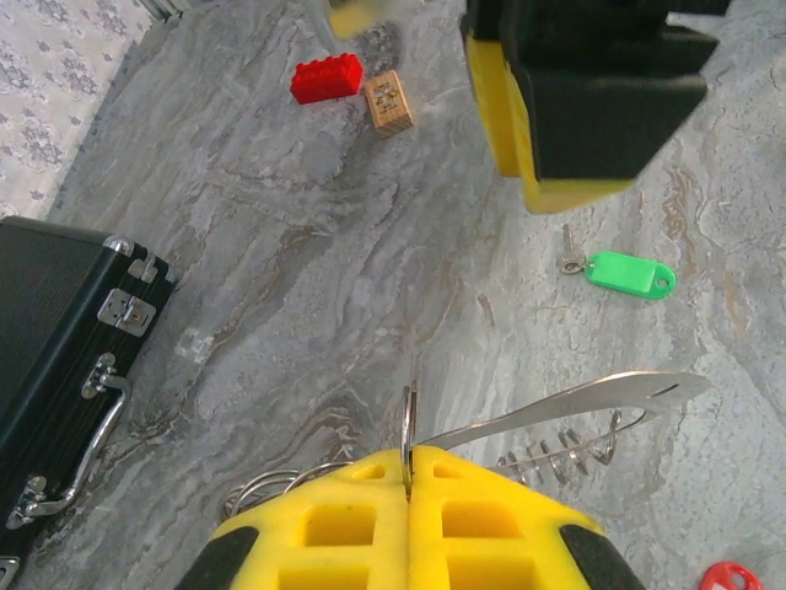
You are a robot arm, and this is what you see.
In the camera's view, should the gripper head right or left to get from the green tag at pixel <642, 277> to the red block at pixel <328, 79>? Left.
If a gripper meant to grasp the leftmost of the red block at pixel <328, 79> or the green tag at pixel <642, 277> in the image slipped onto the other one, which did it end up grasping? The green tag.
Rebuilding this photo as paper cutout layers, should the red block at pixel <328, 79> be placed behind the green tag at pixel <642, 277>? Yes.
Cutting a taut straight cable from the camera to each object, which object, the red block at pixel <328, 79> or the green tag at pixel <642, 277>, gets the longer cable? The red block.
